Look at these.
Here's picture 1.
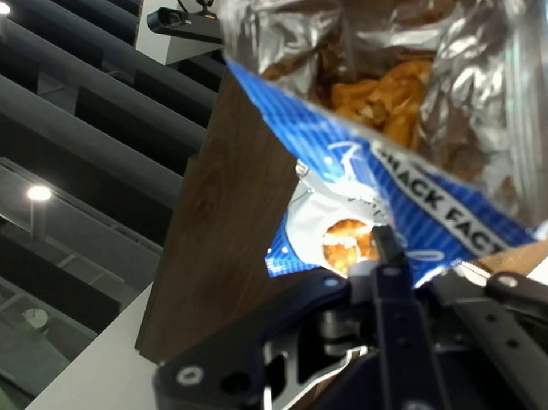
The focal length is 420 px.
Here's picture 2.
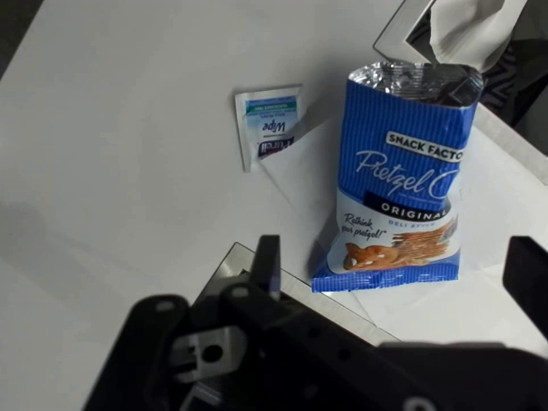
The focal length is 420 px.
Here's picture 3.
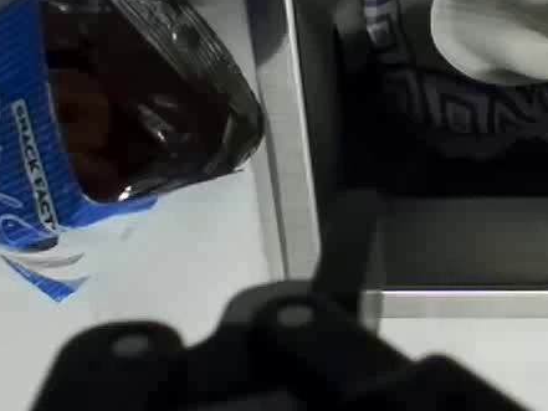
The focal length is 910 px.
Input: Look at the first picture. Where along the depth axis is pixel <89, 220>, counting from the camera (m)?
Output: The camera is 2.39m from pixel <89, 220>.
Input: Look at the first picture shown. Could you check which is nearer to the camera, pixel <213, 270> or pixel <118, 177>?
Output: Pixel <213, 270> is nearer.
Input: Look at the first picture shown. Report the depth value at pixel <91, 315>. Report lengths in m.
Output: It's about 2.10m away.
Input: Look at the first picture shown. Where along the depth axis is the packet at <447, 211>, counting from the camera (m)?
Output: Roughly 0.12m from the viewpoint.
